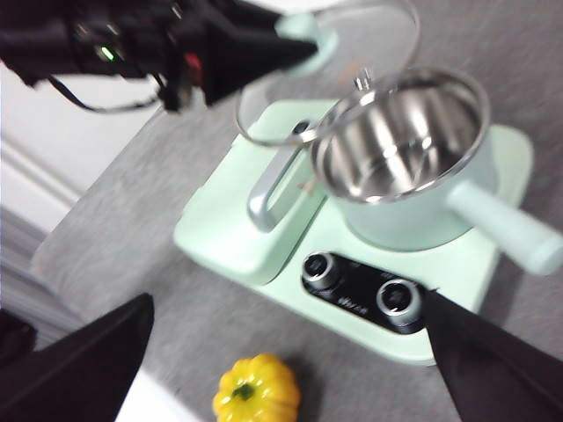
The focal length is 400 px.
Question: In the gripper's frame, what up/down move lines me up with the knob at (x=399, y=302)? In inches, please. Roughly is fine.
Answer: 5 inches down

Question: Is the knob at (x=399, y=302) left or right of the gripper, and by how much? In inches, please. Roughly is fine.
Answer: 4 inches right

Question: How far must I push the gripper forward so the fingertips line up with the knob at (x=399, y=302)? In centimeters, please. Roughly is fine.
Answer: 17 centimeters

